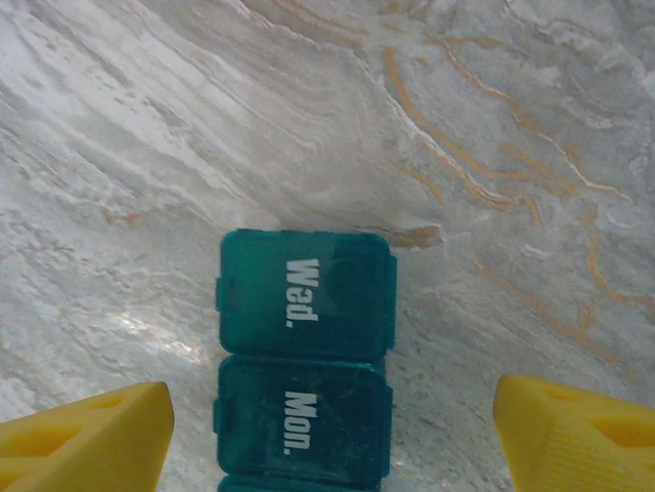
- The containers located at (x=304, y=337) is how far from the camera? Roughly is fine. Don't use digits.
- Nine centimetres
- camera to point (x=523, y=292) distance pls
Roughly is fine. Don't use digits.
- Ten centimetres
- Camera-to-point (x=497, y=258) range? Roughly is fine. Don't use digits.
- Ten centimetres
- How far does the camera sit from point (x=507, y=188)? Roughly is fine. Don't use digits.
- Ten centimetres
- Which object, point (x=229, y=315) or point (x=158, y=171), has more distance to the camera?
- Point (x=158, y=171)
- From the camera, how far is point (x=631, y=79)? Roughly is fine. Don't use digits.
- Ten centimetres
